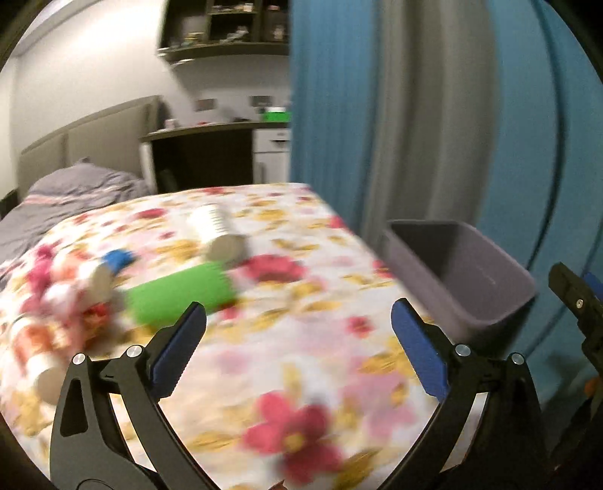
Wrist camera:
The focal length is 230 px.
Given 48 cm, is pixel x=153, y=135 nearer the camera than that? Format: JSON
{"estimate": false}
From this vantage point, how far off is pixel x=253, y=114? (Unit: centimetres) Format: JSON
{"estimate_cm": 167.0}
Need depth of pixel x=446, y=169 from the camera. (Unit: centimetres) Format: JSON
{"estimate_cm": 36.6}
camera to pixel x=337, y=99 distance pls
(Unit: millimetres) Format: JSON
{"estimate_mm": 668}
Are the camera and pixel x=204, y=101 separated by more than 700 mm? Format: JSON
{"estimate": true}
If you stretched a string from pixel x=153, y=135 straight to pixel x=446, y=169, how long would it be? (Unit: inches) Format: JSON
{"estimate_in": 56.3}
